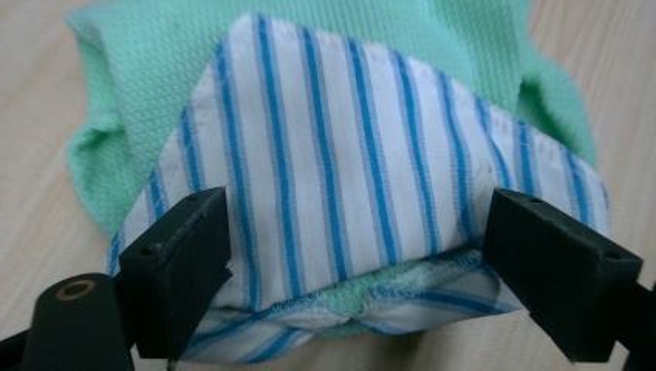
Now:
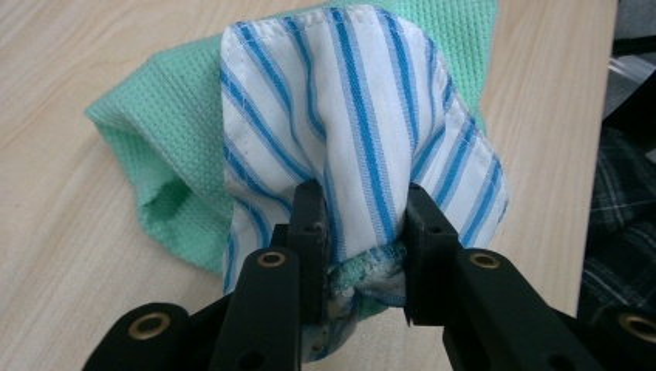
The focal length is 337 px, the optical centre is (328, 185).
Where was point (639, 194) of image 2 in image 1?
out of view
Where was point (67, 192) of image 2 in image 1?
[56, 164]
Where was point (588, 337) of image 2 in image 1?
on the gripper
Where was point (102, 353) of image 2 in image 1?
on the gripper
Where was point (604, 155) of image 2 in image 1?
out of view
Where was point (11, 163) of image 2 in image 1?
out of view
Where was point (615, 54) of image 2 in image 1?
out of view
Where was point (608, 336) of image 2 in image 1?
on the gripper
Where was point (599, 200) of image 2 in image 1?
out of view
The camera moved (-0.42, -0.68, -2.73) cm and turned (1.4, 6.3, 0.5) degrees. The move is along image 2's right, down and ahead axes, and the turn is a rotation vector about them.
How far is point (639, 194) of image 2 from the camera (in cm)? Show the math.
Match in image 1: out of view, so can't triangulate
Estimated depth ≈ 27.3 cm
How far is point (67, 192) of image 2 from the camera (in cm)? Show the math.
Match in image 1: (56, 164)
Lens distortion: small
Without the rotation = (56, 164) rotated by (-1.4, -6.3, -0.5) degrees = (-11, 173)
Parallax in x = -11 - 67 = -78 px
Pixels from centre = -11 - 328 = -339 px
Depth = (focal length · move right - pixels from centre · move ahead) / parallax = (337 · (-0.42) - (-339) · (-2.73)) / (-78) = (-141.54 - 925.47) / (-78) = -1067.01 / (-78) = 13.7 cm
